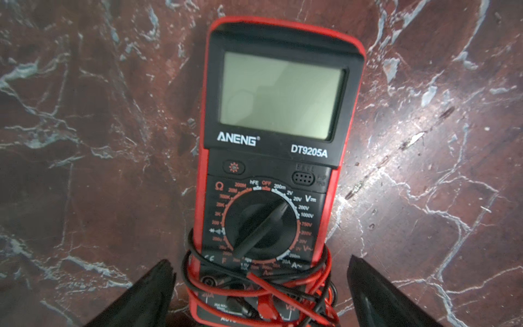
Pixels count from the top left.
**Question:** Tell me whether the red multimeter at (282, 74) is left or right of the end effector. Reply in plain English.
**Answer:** Aligning the TCP with the red multimeter requires a shift to the right.

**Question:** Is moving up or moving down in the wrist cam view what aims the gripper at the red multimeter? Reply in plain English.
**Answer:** To point right at the red multimeter, the image-frame shift for the gripper is up.

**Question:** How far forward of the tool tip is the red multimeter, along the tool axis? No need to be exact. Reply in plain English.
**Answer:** The red multimeter lies ahead of the gripper tips, along the gripper axis, by 0.04m.

